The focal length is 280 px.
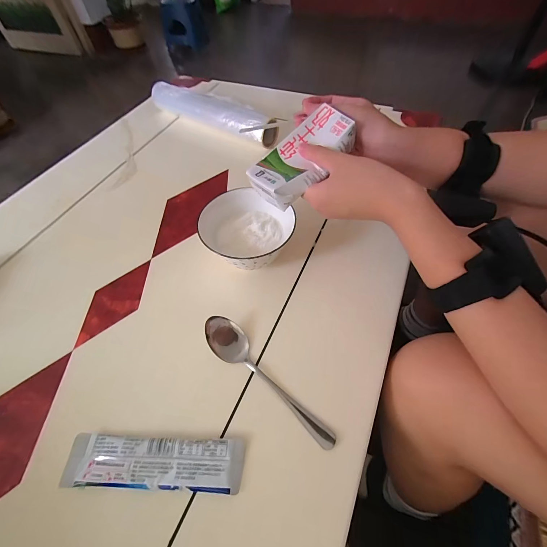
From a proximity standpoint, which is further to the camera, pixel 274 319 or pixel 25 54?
pixel 25 54

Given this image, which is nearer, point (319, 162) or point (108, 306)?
point (319, 162)

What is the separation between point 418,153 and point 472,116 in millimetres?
1952

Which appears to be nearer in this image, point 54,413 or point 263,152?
point 54,413

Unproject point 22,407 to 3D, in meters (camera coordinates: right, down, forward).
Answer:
(-0.255, 0.136, 0.281)

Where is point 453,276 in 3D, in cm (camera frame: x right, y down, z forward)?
(14.5, 0.2, 22.2)

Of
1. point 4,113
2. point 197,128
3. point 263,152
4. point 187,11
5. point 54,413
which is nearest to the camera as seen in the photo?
point 54,413

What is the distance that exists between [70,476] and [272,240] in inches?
11.84

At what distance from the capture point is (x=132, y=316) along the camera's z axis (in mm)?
338

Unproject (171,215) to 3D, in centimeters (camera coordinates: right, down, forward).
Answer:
(-15.8, -9.0, 42.8)

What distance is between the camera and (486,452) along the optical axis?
23.0cm

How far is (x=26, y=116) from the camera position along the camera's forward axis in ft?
4.944

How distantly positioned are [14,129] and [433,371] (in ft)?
6.966

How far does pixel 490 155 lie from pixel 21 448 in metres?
0.551

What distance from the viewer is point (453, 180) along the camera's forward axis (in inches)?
12.07

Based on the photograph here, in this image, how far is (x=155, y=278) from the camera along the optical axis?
1.184 ft

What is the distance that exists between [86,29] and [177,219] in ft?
7.644

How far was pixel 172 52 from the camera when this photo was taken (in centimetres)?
196.6

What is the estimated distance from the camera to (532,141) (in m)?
0.291

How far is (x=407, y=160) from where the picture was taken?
0.981ft

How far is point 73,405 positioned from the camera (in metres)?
0.279

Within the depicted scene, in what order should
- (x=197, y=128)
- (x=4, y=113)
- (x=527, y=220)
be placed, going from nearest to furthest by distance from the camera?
(x=527, y=220), (x=197, y=128), (x=4, y=113)

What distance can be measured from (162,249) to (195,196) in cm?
11.7
